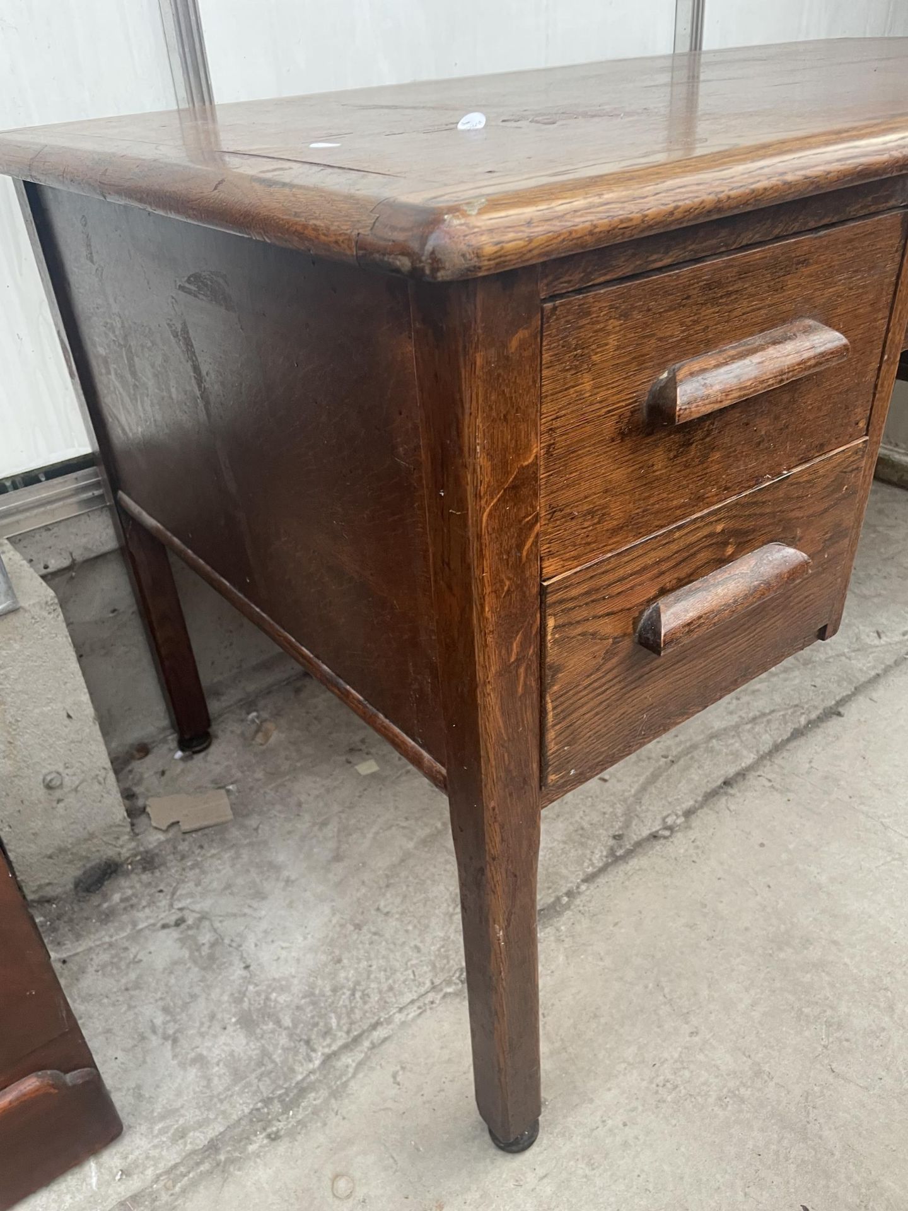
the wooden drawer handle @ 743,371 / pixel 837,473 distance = 226 millimetres
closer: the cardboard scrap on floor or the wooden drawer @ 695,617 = The wooden drawer
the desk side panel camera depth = 1079 millimetres
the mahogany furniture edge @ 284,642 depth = 1228 millimetres
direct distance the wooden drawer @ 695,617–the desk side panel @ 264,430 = 381 millimetres
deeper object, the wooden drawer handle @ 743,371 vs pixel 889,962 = Pixel 889,962
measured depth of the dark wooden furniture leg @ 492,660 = 918 millimetres
